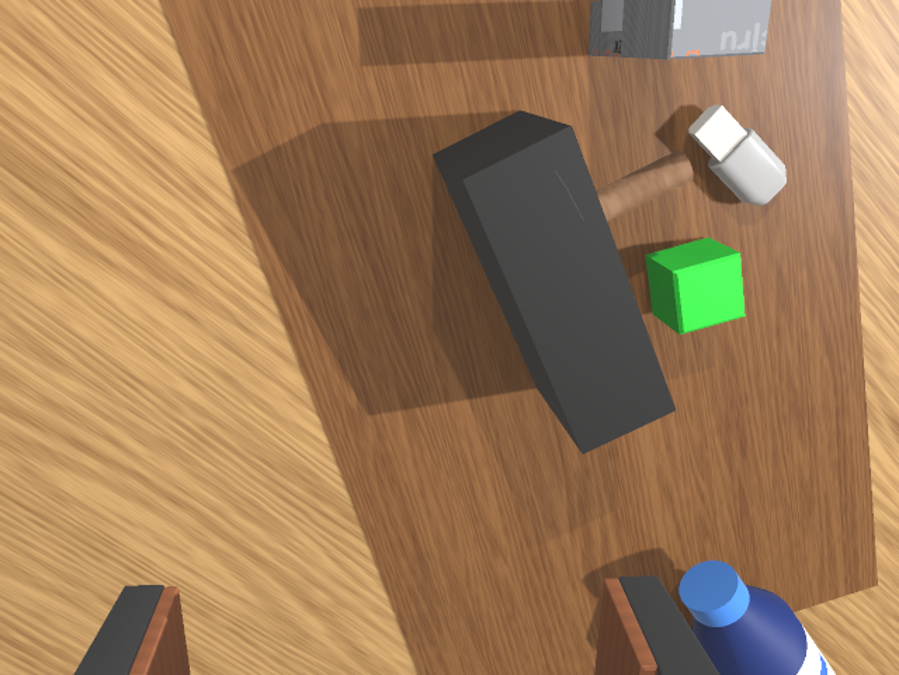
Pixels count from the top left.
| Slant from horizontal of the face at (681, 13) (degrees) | 1 |
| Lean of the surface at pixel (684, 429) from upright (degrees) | 90 |
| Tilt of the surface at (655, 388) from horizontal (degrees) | 0 |
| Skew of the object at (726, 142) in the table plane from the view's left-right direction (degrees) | 43 |
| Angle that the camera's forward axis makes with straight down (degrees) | 24 |
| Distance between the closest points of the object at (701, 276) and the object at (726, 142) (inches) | 0.8 |
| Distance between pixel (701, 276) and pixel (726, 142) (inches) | 2.2 |
